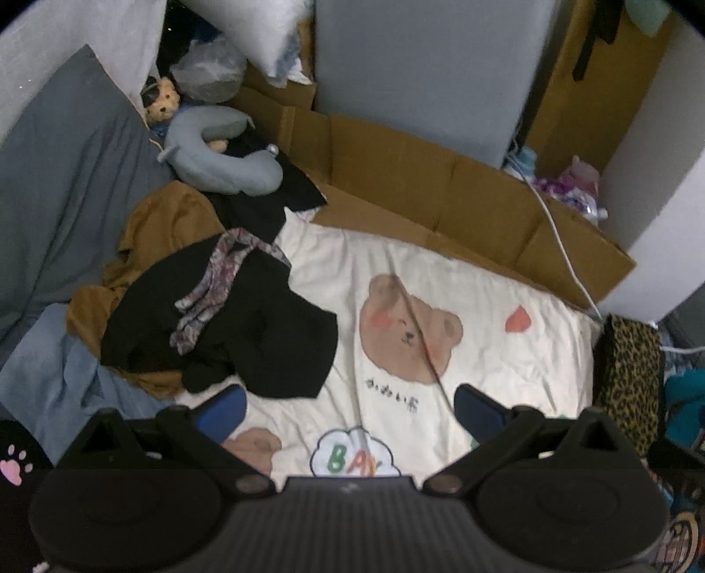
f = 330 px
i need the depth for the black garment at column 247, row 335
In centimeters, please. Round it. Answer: 51 centimeters
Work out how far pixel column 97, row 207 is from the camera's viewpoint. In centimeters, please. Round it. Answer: 46 centimeters
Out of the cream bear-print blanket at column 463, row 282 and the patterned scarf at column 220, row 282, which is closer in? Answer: The patterned scarf
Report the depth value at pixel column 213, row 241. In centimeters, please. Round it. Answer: 51 centimeters
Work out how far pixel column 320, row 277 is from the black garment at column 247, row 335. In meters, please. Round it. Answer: 0.19 meters
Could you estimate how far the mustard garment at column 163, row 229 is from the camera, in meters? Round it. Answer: 0.53 meters
